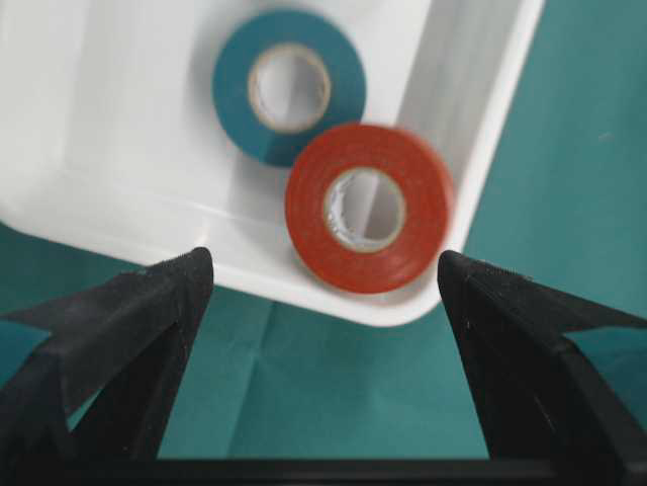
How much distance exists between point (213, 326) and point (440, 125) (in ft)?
0.509

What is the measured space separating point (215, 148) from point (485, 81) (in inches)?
5.17

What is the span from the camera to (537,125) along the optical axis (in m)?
0.313

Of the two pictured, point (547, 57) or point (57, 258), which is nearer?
point (547, 57)

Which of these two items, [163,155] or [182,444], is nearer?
[163,155]

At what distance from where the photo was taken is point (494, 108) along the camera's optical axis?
0.273 meters

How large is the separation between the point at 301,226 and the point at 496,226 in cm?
10.5

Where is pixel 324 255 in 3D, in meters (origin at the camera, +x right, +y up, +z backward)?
(0.005, -0.008, -0.287)

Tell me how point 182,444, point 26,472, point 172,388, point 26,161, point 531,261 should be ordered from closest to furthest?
point 26,472, point 172,388, point 26,161, point 531,261, point 182,444

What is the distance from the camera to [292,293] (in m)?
0.293

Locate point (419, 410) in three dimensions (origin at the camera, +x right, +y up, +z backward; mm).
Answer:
(57, -94, -348)

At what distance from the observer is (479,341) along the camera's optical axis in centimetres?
14.0

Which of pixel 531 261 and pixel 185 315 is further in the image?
pixel 531 261

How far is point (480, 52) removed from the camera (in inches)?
11.30

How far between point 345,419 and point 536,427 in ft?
0.780

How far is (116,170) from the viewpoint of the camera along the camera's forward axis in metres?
0.322

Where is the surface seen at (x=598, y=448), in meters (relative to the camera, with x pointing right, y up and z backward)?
(0.039, -0.029, -0.088)

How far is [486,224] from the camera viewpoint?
1.066ft

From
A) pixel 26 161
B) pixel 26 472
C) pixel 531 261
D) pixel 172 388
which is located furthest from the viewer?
pixel 531 261

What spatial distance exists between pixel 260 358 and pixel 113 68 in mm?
165

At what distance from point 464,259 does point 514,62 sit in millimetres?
151

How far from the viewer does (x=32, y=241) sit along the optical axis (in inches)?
13.02

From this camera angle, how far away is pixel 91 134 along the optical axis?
0.318 m
